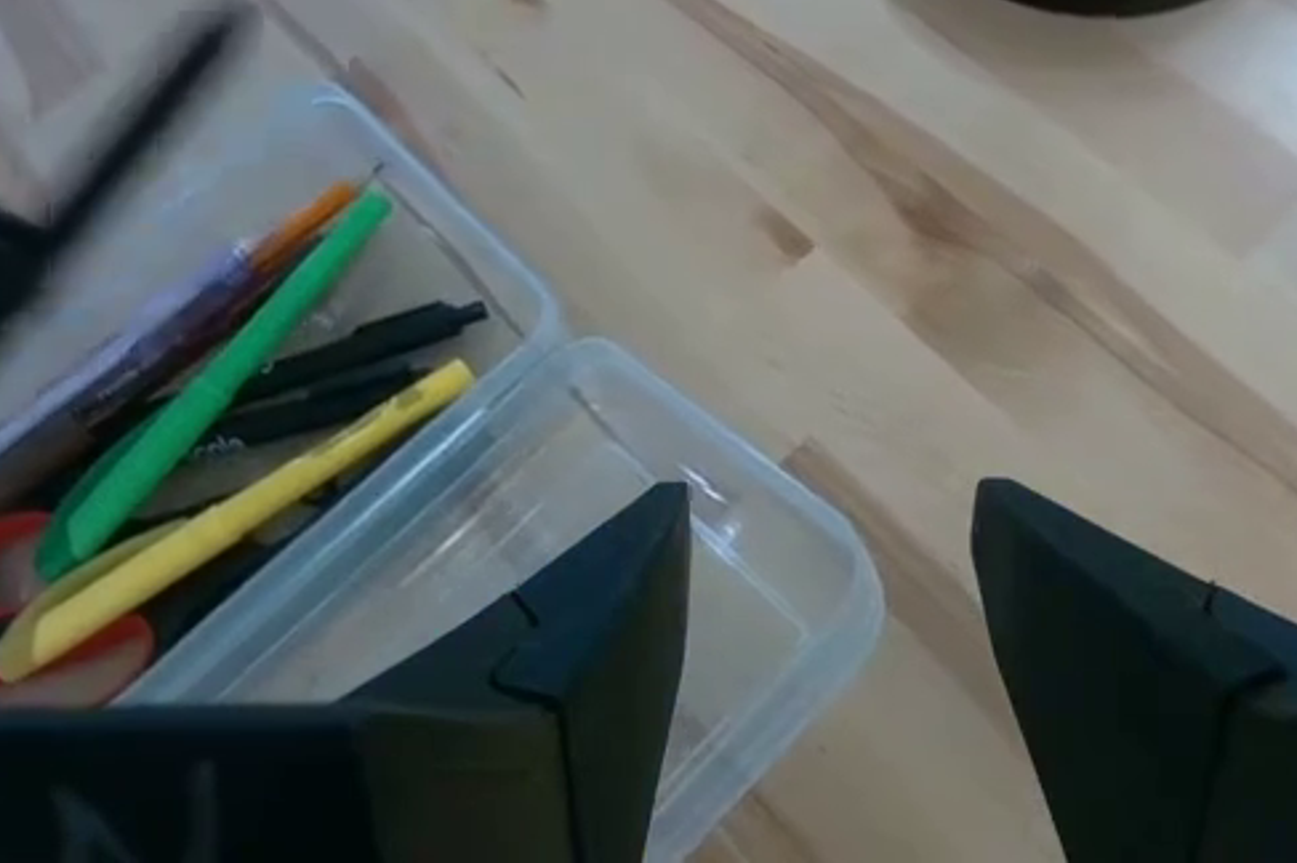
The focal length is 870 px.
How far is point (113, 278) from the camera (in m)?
0.28
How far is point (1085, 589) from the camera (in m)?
0.08
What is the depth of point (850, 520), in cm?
24.1
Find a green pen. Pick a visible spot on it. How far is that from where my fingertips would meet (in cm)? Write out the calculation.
Where the fingertips would meet: at (857, 529), depth ≈ 10.9 cm
Green pen: at (115, 488), depth ≈ 23.1 cm
Ahead = object depth − fingertip depth = 23.1 − 10.9 = 12.2 cm
Right of the fingertips ≈ -18.8 cm
Down from the fingertips ≈ 1.0 cm
Straight-line distance = √(ahead² + right² + down²) = √(12.2² + (-18.8)² + 1.0²) = 22.4 cm
